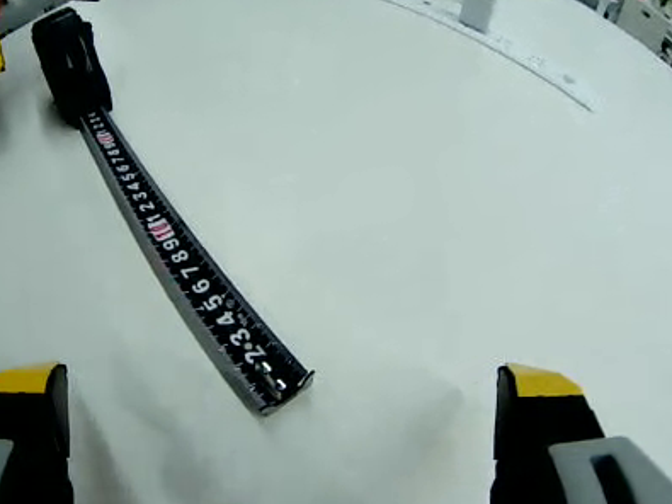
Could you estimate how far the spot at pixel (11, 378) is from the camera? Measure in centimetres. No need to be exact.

~7 centimetres

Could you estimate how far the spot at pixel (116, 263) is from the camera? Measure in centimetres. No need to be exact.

~17 centimetres

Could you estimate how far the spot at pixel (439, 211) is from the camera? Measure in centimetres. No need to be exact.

~20 centimetres

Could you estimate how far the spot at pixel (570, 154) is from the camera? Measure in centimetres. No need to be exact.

~25 centimetres

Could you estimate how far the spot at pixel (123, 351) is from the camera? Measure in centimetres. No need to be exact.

~14 centimetres

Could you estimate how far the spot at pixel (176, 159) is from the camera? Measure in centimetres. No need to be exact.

~21 centimetres

